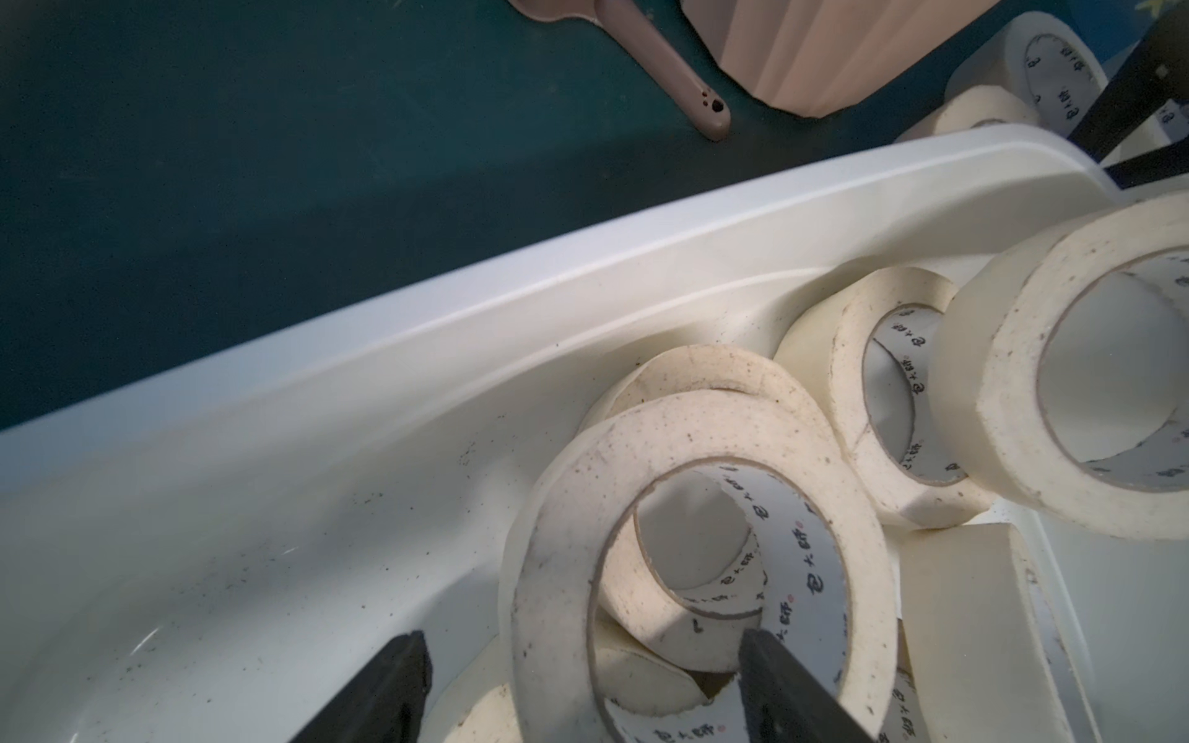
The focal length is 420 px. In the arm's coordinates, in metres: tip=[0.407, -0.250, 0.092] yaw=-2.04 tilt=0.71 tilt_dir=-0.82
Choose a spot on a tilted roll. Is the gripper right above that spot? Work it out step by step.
Tilted roll: pixel (560, 554)
Going straight down, the gripper lands at: (589, 624)
Error right in the picture ≈ -0.007 m
Error up in the picture ≈ 0.014 m
Picture right, in the arm's axes = (cos(yaw), sin(yaw)) = (cos(-2.04), sin(-2.04)) = (-0.452, -0.892)
Picture up, in the arm's axes = (-sin(yaw), cos(yaw)) = (0.892, -0.452)
Move = error right · picture right + error up · picture up = -0.007 · (-0.452, -0.892) + 0.014 · (0.892, -0.452) = (0.016, 0.000) m
Goal = tip + move = (0.407, -0.250) + (0.016, 0.000) = (0.423, -0.250) m
Length of the move = √(0.016² + 0.000²) = 0.016 m
Lined up (within 0.02 m)? 0.016 < 0.02, so yes
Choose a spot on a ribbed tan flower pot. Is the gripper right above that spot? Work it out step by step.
Ribbed tan flower pot: pixel (823, 51)
Going straight down, the gripper lands at: (589, 624)
Error right in the picture ≈ 0.127 m
Error up in the picture ≈ 0.217 m
Picture right, in the arm's axes = (cos(yaw), sin(yaw)) = (cos(-2.04), sin(-2.04)) = (-0.452, -0.892)
Picture up, in the arm's axes = (-sin(yaw), cos(yaw)) = (0.892, -0.452)
Move = error right · picture right + error up · picture up = 0.127 · (-0.452, -0.892) + 0.217 · (0.892, -0.452) = (0.136, -0.211) m
Goal = tip + move = (0.407, -0.250) + (0.136, -0.211) = (0.543, -0.461) m
Length of the move = √(0.136² + (-0.211)²) = 0.251 m
Lined up (within 0.02 m)? 0.251 ≥ 0.02, so no
